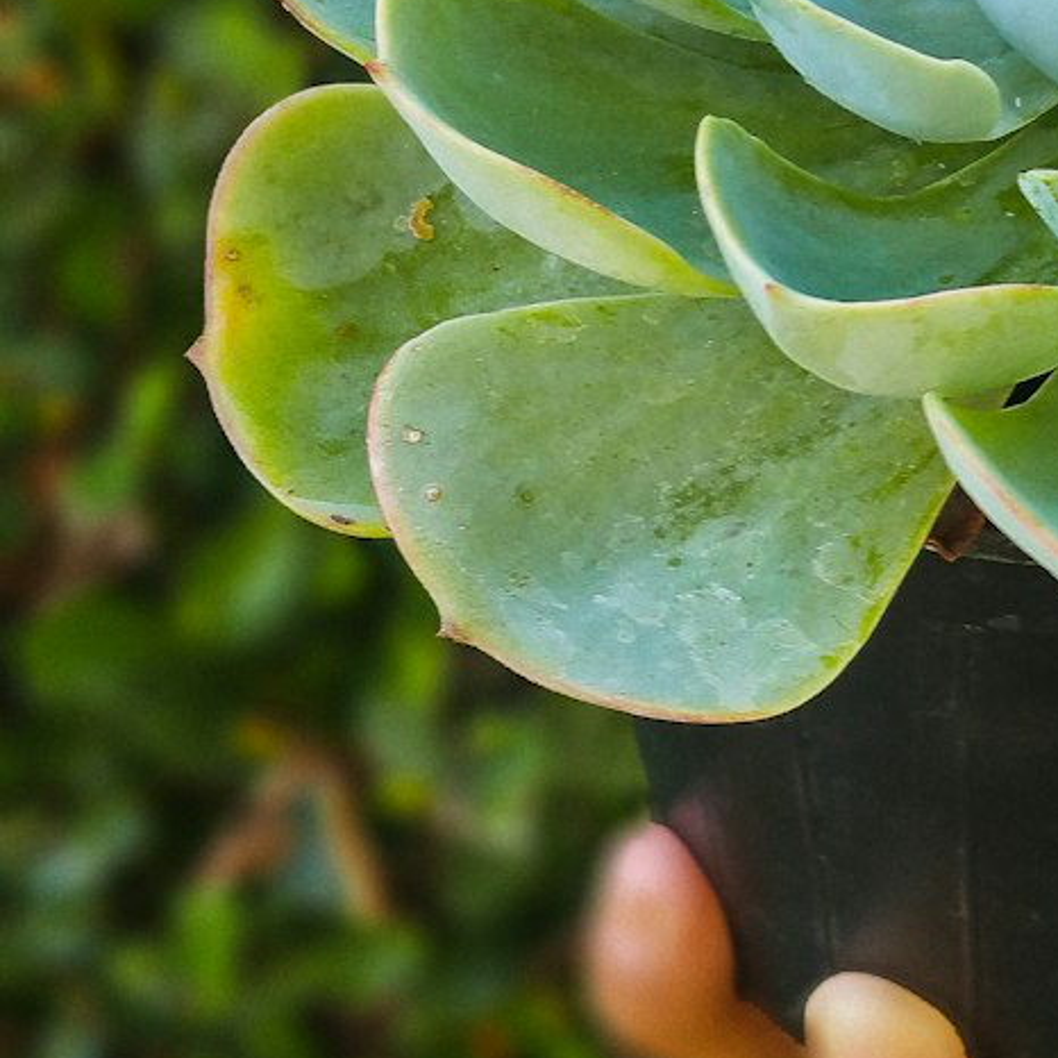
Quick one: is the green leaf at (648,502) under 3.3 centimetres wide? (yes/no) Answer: no
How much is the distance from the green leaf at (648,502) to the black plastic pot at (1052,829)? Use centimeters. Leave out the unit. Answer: 7.3
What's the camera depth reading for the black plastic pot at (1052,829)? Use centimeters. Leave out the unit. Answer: 52.8
